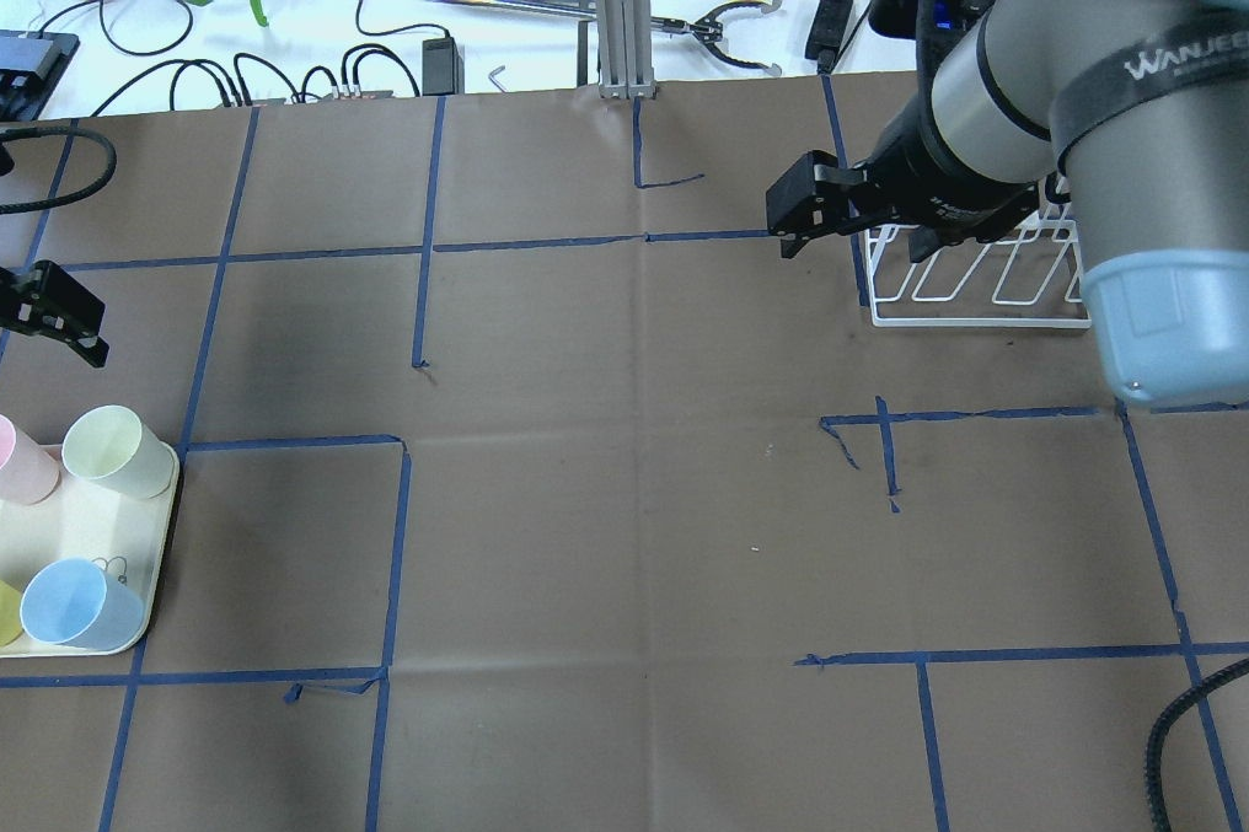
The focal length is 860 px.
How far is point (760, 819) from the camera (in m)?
0.724
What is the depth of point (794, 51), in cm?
119.9
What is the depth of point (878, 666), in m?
0.771
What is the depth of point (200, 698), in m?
0.796
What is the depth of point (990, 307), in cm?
91.5
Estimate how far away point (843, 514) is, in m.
0.837
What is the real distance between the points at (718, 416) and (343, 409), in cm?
39.6
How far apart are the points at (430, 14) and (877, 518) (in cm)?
99.0
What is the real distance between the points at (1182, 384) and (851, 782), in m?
0.551
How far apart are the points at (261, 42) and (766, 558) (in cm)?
107.0
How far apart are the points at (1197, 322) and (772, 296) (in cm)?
67.7
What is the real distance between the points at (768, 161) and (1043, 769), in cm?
70.4
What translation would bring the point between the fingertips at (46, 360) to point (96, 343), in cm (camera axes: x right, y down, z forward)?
5.4, -1.1, -2.3
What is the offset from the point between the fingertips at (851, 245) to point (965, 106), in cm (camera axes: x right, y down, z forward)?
-0.3, -1.5, -20.2
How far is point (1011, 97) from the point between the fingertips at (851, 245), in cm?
22.6
